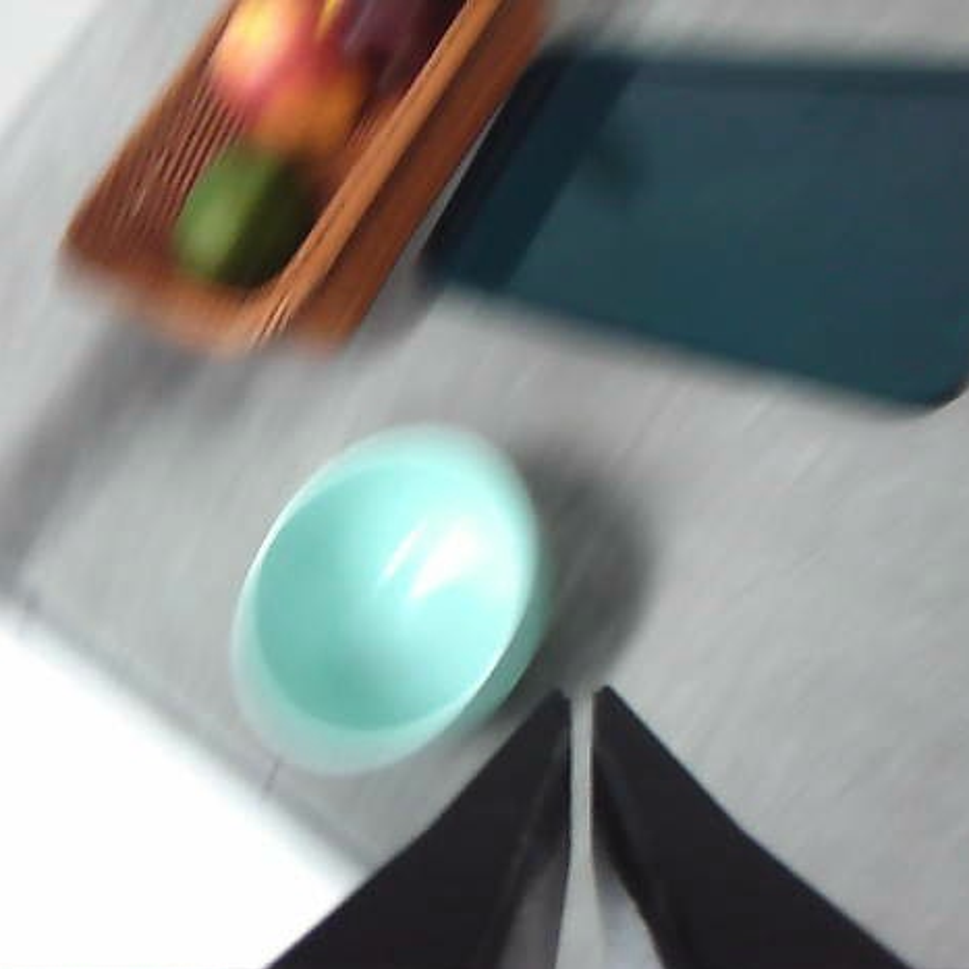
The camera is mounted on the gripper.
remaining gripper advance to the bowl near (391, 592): 25 cm.
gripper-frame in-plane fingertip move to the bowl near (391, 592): Left by 8 cm, then down by 11 cm.
